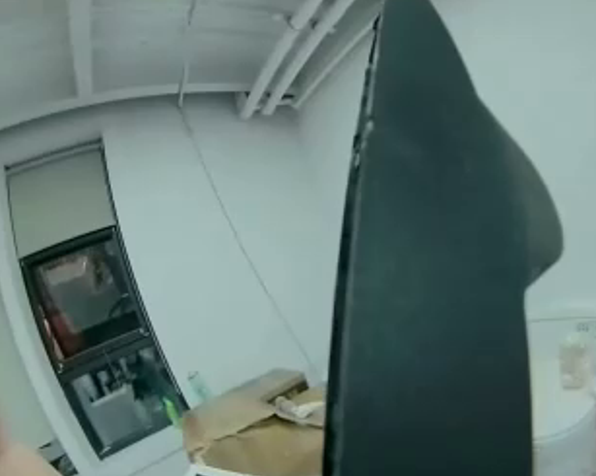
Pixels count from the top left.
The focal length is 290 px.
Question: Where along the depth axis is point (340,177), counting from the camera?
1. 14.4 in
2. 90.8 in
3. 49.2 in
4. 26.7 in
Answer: 2.

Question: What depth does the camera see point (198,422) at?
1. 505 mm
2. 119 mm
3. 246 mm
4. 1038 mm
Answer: 4.

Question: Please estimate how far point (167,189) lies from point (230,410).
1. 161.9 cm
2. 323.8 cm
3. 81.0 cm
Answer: 1.

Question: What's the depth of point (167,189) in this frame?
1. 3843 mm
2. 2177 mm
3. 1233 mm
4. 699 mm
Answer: 2.

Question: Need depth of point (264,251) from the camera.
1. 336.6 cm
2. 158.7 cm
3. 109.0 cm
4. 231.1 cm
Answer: 4.

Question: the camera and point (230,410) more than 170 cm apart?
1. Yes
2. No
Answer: 2.

